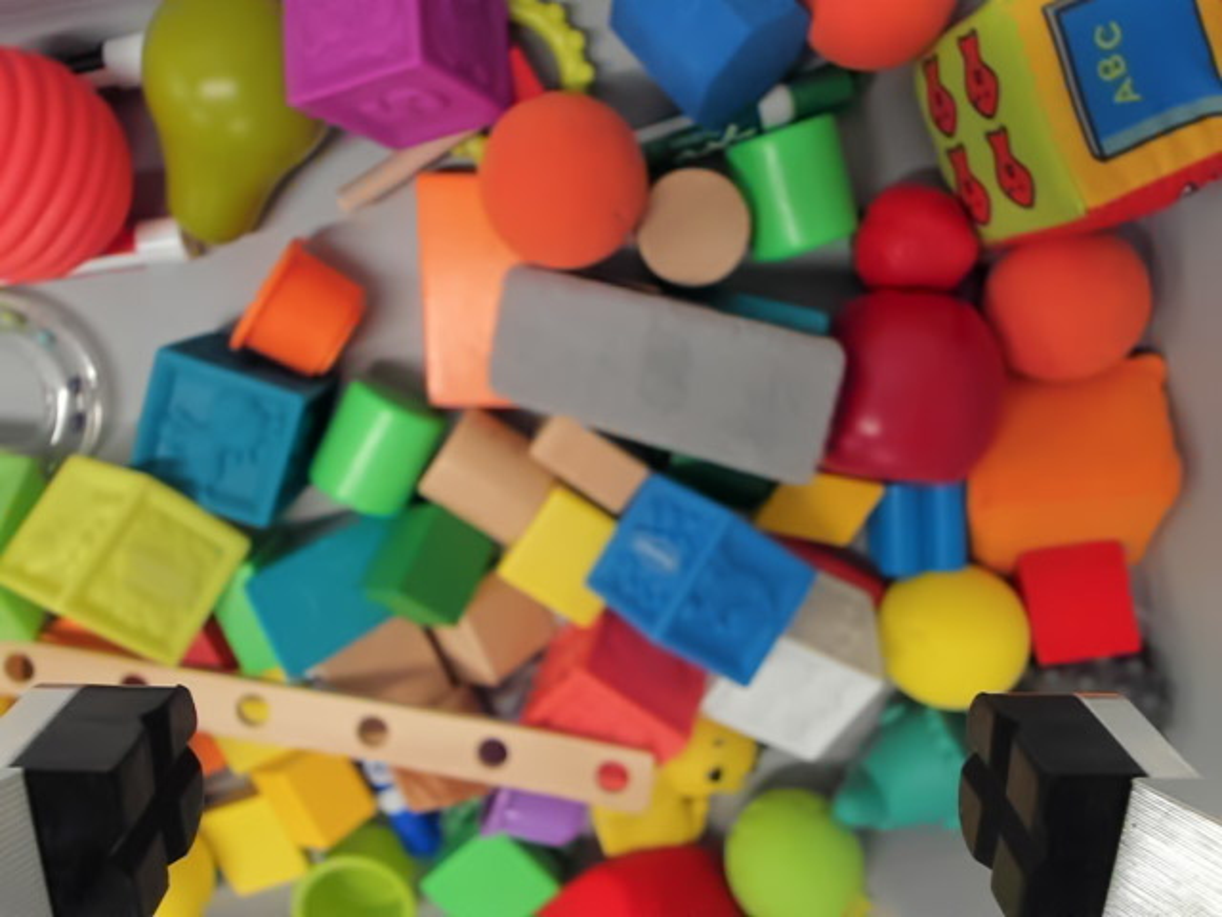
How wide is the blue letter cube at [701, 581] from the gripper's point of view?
It's about 5.3 cm across.
